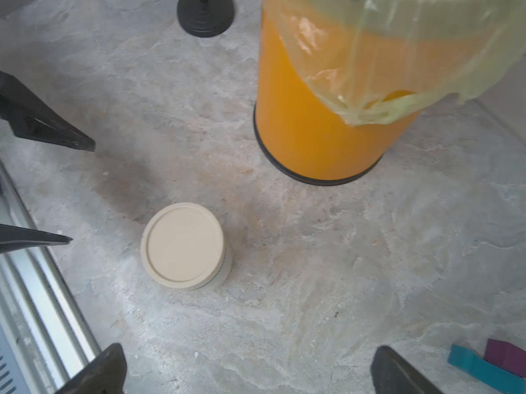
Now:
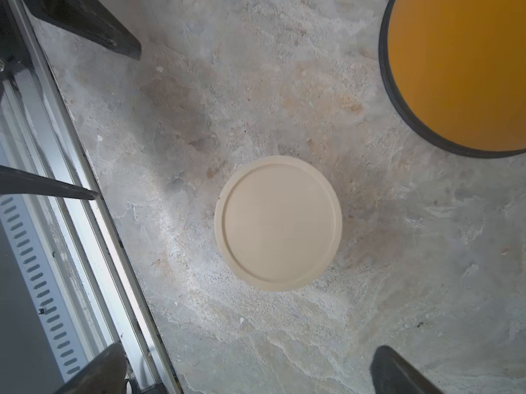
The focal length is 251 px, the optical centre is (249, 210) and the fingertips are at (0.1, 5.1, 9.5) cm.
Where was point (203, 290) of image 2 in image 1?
[159, 337]
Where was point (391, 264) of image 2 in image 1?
[302, 272]
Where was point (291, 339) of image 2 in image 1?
[241, 359]
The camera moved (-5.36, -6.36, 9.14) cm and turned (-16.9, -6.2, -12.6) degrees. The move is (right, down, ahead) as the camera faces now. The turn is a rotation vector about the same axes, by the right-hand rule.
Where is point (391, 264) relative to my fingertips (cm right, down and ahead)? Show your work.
In image 1: (302, 272)
Lens distortion: small
With the camera's turn undone = (302, 272) rotated by (16.9, 6.2, 12.6) degrees = (322, 211)
Parallax in x = 322 - 391 = -69 px
Pixels from centre = 322 - 249 = 73 px
Depth = (focal length * move right - pixels from centre * move ahead) / parallax = (251 * (-5.36) - 73 * 9.14) / (-69) = (-1345.36 - 667.22) / (-69) = -2012.58 / (-69) = 29.2 cm
Right of the camera ≈ 16.5 cm
Down from the camera ≈ 5.9 cm
Offset = (right, down, depth) - fingertips = (16.5, 5.9, 29.2) - (0.1, 5.1, 9.5) = (16.4, 0.8, 19.7) cm
Would closing now pinch that exact spot? no
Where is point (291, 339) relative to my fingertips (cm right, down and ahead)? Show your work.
In image 1: (241, 359)
Lens distortion: small
With the camera's turn undone = (241, 359) rotated by (16.9, 6.2, 12.6) degrees = (246, 270)
Parallax in y = 270 - 339 = -69 px
Pixels from centre = 270 - 210 = 60 px
Depth = (focal length * move down - pixels from centre * move ahead) / parallax = (251 * (-6.36) - 60 * 9.14) / (-69) = (-1596.36 - 548.4) / (-69) = -2144.76 / (-69) = 31.1 cm
Right of the camera ≈ 5.2 cm
Down from the camera ≈ 14.9 cm
Offset = (right, down, depth) - fingertips = (5.2, 14.9, 31.1) - (0.1, 5.1, 9.5) = (5.1, 9.8, 21.6) cm
Would closing now pinch that exact spot? no
